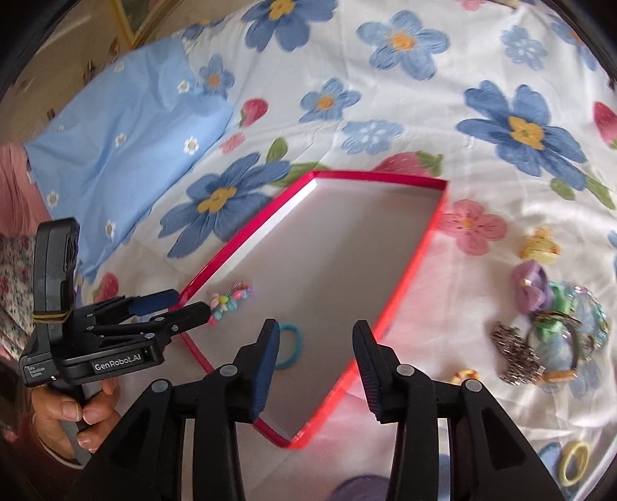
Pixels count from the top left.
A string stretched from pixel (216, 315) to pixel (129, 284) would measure 261 mm.
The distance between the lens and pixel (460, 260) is 191 mm.
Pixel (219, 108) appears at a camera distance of 565 mm.
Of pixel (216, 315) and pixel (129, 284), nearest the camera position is pixel (216, 315).
